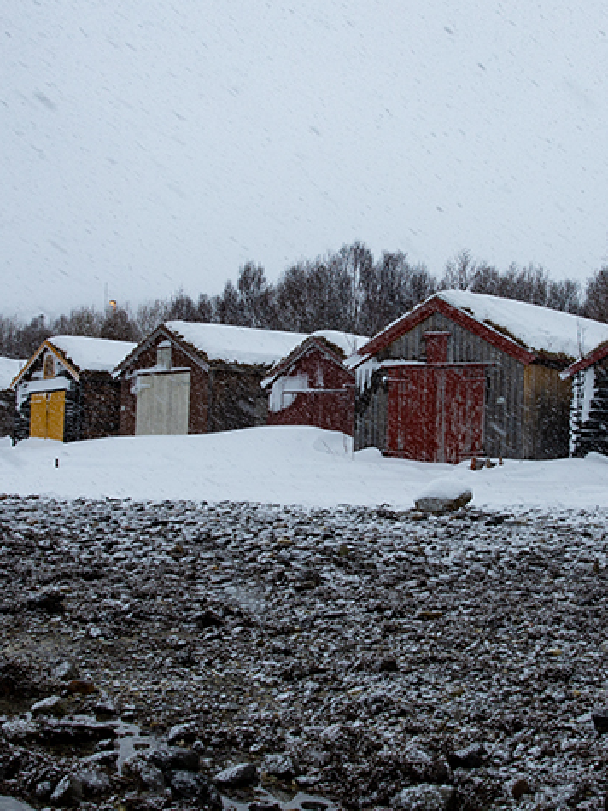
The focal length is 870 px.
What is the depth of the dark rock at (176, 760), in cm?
359.8
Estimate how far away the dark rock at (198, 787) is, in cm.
335.4
